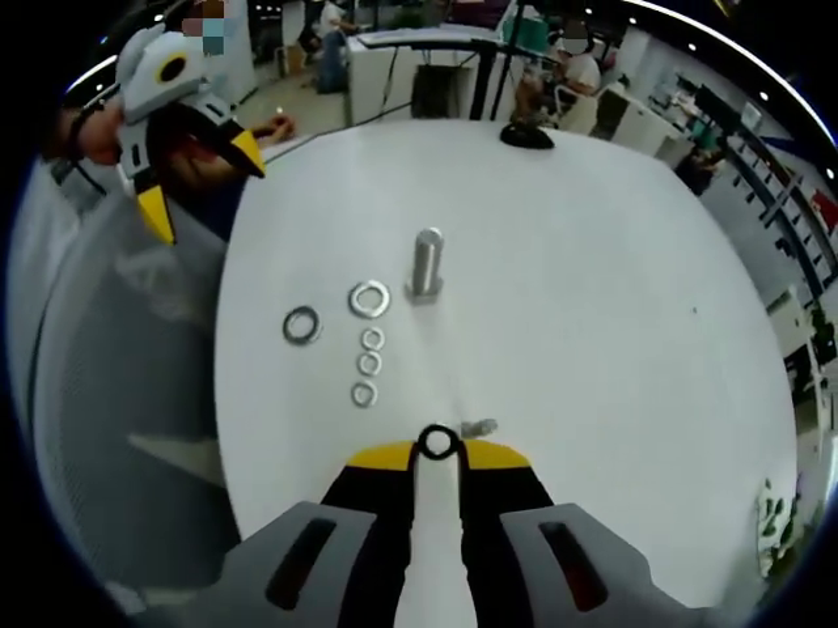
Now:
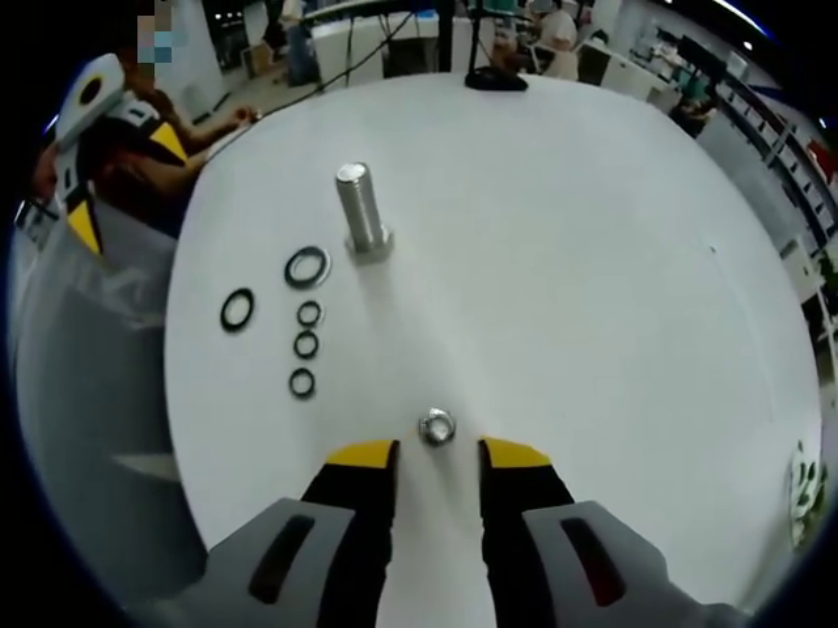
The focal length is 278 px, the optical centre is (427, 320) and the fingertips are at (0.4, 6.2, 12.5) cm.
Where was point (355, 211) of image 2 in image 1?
[423, 265]
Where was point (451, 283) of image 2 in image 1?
[485, 327]
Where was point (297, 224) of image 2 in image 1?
[359, 258]
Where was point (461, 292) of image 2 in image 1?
[493, 335]
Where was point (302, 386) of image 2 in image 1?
[363, 397]
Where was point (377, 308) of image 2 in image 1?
[431, 341]
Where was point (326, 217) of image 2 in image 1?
[384, 257]
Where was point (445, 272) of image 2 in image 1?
[482, 319]
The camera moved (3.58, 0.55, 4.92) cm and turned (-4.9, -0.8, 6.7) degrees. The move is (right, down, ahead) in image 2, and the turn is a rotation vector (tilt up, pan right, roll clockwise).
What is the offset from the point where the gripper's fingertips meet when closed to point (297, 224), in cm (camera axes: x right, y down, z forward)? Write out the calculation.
In image 1: (359, 258)
Lens distortion: too large to triangulate
Depth ≈ 19.9 cm
Right of the camera ≈ -10.5 cm
Down from the camera ≈ -7.8 cm
From the fingertips = (right, down, depth) - fingertips = (-10.5, -7.8, 19.9) - (0.4, 6.2, 12.5) = (-10.9, -14.0, 7.4) cm
Between the fingers? no
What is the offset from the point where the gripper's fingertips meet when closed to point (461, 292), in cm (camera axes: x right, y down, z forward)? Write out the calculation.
In image 1: (493, 335)
Lens distortion: small
With the camera's turn undone = (493, 335) rotated by (4.9, 0.8, -6.7) degrees = (497, 303)
Shift in x = 497 - 461 = 36 px
Pixels from centre = 497 - 427 = 70 px
Depth = (focal length × move right - pixels from centre × move ahead) / shift = (278 × 3.58 - 70 × 4.92) / 36 = (995.24 - 344.4) / 36 = 650.84 / 36 = 18.1 cm
Right of the camera = (x - centre x) × depth / focal length = (461 - 427) × 18.1 / 278 = 2.2 cm
Down from the camera = (y - centre y) × depth / focal length = (292 - 320) × 18.1 / 278 = -1.8 cm
From the fingertips = (right, down, depth) - fingertips = (2.2, -1.8, 18.1) - (0.4, 6.2, 12.5) = (1.8, -8.0, 5.6) cm
Between the fingers? no
